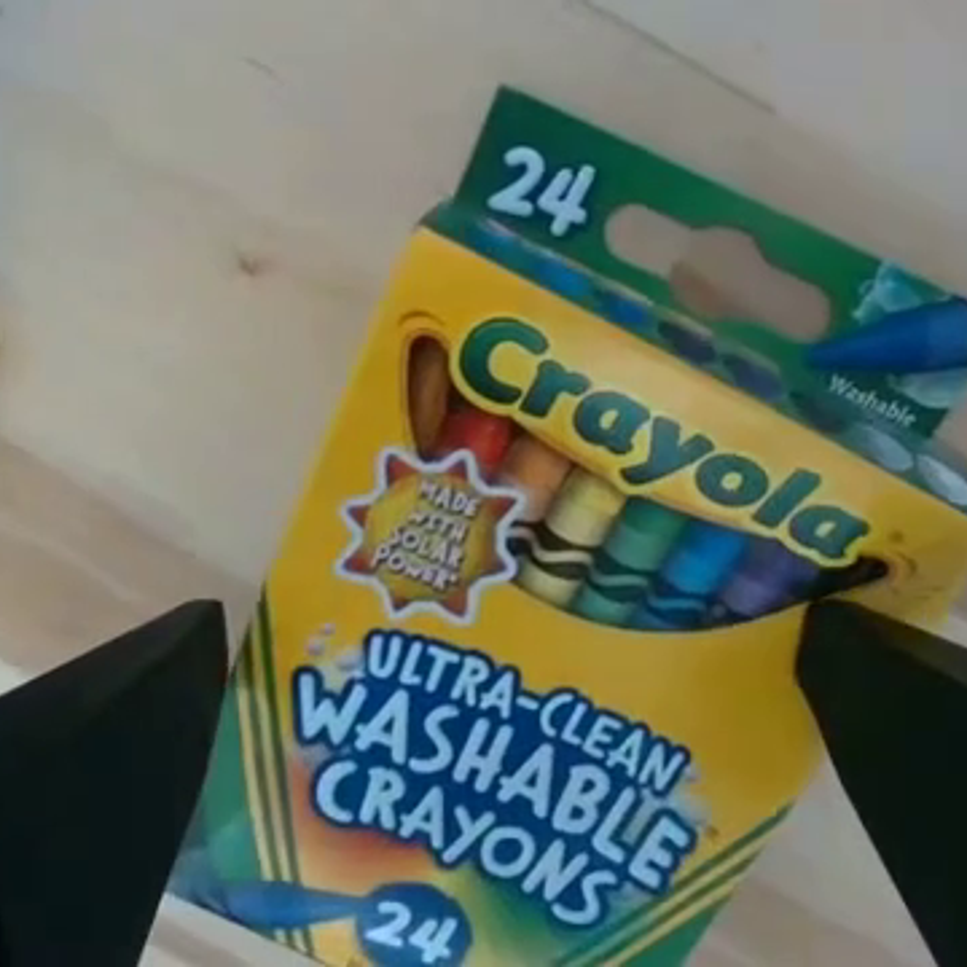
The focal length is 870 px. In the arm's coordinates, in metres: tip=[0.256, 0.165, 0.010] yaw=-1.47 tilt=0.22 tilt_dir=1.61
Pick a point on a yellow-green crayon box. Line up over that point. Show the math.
Yellow-green crayon box: pixel (514, 761)
Where the gripper would land: (520, 635)
Gap right in the picture ~ 0.000 m
Gap up in the picture ~ -0.015 m
Picture right, in the arm's axes = (cos(yaw), sin(yaw)) = (cos(-1.47), sin(-1.47)) = (0.101, -0.995)
Picture up, in the arm's axes = (-sin(yaw), cos(yaw)) = (0.995, 0.101)
Move = gap right * picture right + gap up * picture up = 0.000 * (0.101, -0.995) + (-0.015) * (0.995, 0.101) = (-0.015, -0.002) m
Target = tip + move = (0.256, 0.165) + (-0.015, -0.002) = (0.241, 0.163) m
Distance to move = sqrt((-0.015)**2 + (-0.002)**2) = 0.015 m
Already lined up (within 0.02 m)? 0.015 < 0.02, so yes
